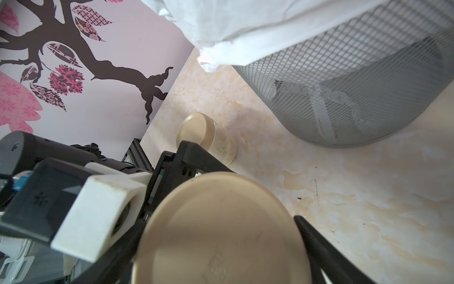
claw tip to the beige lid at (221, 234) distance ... 1.3 cm
